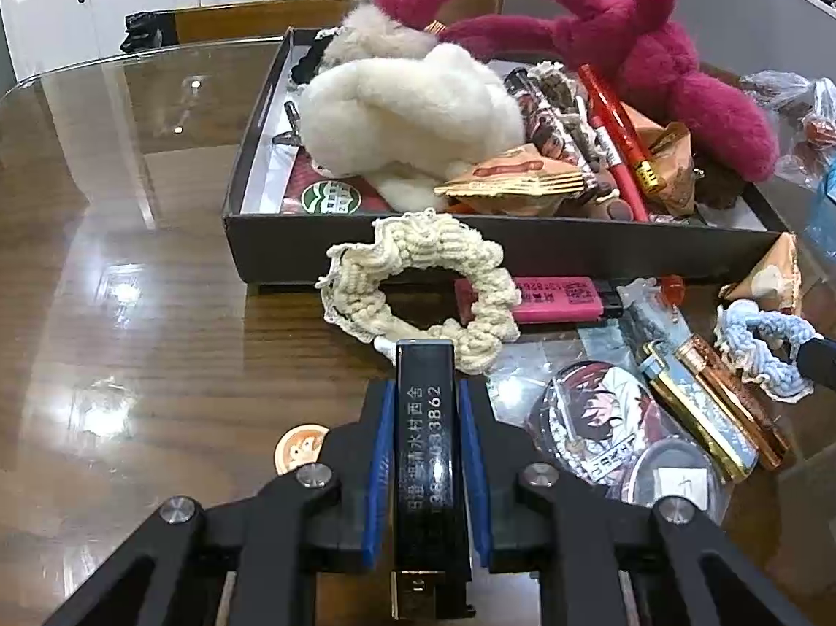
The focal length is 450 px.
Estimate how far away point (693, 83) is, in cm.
21.6
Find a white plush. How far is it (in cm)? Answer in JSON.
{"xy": [408, 125], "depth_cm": 17.7}
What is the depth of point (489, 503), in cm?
7.6
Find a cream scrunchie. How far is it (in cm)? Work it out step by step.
Pixel: (416, 240)
Edge pixels: (349, 243), (509, 342)
Apparent span = sqrt((509 - 349)^2 + (342 - 243)^2) = 188 px
Actual span: about 6.7 cm
Depth = focal length * actual span / apparent span = 450 * 6.7 / 188 = 16.0 cm
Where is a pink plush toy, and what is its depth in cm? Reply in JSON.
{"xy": [627, 36], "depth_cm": 22.6}
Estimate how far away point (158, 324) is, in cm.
16.6
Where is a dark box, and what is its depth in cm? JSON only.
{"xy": [274, 249], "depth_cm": 16.6}
